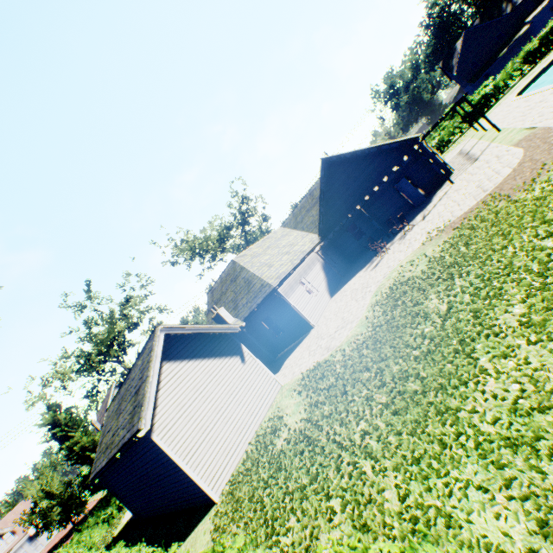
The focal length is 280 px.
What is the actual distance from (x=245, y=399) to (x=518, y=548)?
9970mm

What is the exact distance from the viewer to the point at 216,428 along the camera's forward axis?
10.3 m

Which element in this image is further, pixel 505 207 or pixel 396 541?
pixel 505 207

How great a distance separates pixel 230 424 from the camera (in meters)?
10.6

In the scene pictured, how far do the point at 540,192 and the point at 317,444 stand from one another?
8834mm

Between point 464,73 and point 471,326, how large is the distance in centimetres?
7388

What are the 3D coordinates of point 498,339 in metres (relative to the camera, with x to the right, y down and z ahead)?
(3.88, 1.09, 4.82)

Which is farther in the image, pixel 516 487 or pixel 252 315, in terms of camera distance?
pixel 252 315

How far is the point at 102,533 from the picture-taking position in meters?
20.3

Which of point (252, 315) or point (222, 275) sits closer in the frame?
point (252, 315)

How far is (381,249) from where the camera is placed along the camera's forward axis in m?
18.8

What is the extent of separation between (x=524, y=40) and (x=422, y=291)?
73.3 m

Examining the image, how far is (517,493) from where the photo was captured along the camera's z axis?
118 inches

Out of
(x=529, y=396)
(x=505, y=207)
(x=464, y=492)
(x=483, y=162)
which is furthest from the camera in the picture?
(x=483, y=162)

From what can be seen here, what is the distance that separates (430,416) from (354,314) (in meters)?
8.01

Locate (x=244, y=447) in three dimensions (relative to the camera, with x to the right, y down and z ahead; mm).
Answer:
(-1222, 6437, 10430)

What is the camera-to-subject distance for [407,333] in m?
7.41

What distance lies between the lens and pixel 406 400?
5.40 m

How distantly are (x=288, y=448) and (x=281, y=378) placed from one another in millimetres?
6362

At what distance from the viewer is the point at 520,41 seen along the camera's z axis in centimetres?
5091

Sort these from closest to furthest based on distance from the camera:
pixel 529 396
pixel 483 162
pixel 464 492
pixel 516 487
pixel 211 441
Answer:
pixel 516 487, pixel 464 492, pixel 529 396, pixel 211 441, pixel 483 162

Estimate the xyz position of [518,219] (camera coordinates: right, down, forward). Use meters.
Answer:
(6.39, -1.51, 7.29)

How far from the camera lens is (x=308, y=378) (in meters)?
10.9
